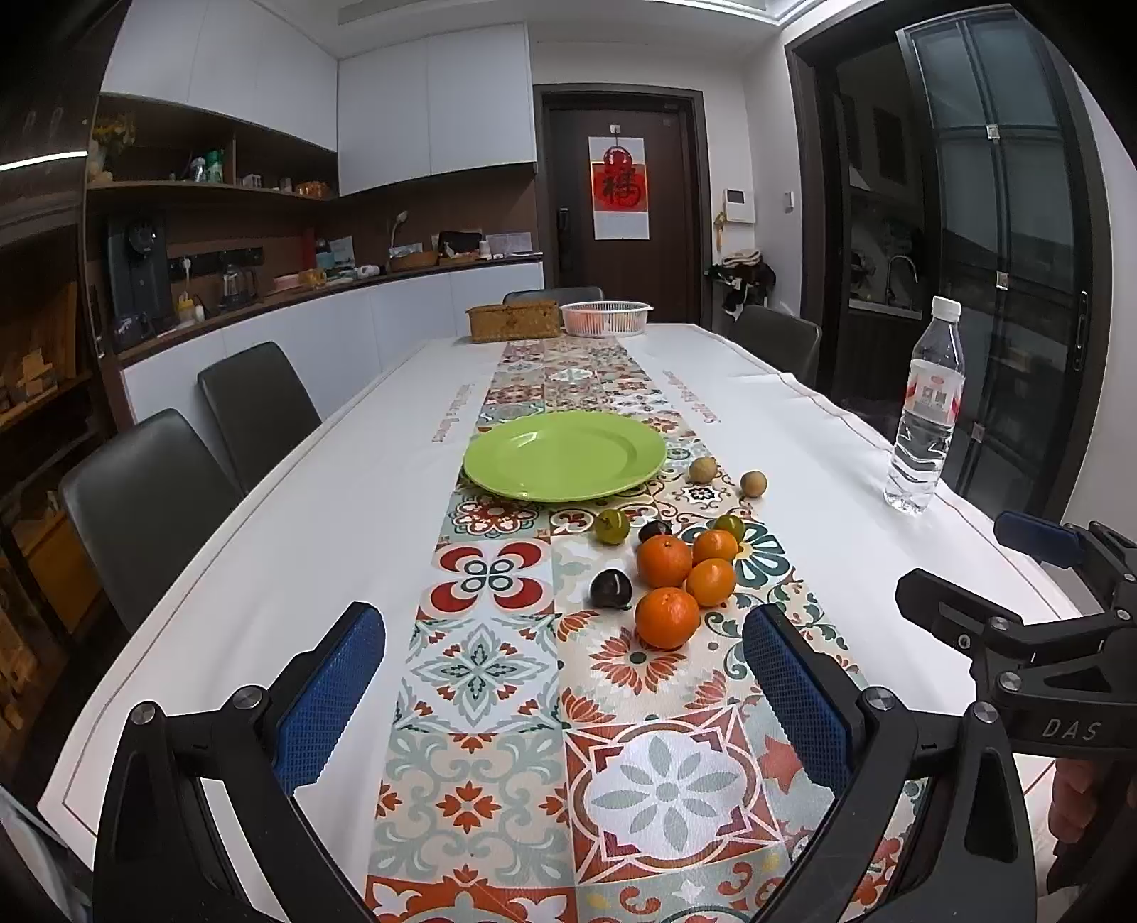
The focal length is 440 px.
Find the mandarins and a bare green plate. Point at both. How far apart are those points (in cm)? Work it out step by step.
Mandarins: at (666, 618), depth ≈ 24.5 cm
Bare green plate: at (566, 455), depth ≈ 49.5 cm
Gap in the image plane ≈ 12.5 cm
Depth gap = 49.5 − 24.5 = 25.0 cm
Total distance = √(gap in the image plane² + depth gap²) = √(12.5² + 25.0²) = 28.0 cm
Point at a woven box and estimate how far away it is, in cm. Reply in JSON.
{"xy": [514, 320], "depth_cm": 116.0}
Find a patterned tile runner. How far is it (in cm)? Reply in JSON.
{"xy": [498, 675], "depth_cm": 24.7}
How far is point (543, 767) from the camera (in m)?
0.19
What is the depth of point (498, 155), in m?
1.63
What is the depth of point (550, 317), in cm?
115.9
